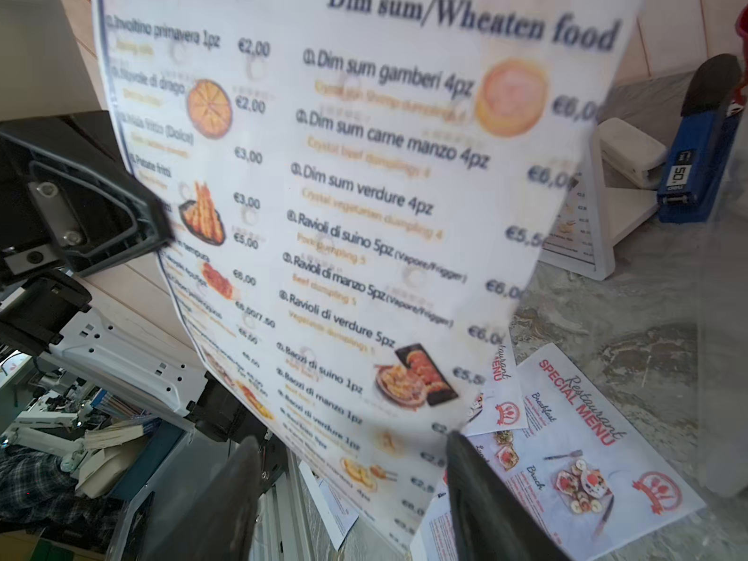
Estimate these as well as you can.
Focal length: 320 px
**Question:** Move the jaws to point at the DIM SUM INN menu located at column 353, row 139: how far each way?
**Answer:** left 0.1 cm, up 8.1 cm

**Question:** Robot self-check: advance 2.7 cm in gripper direction; still short of the DIM SUM INN menu located at column 353, row 139?
**Answer:** no

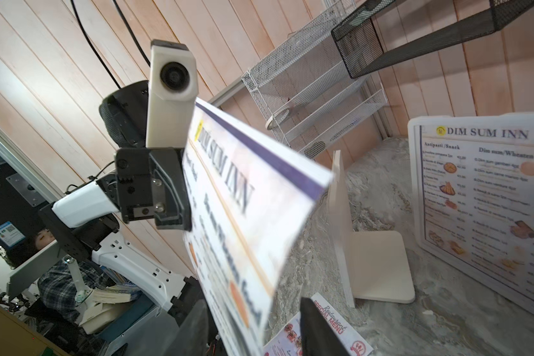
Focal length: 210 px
**Question:** Robot self-check: advance 40 cm in gripper direction; still short of the DIM SUM INN menu located at column 491, row 167?
**Answer:** no

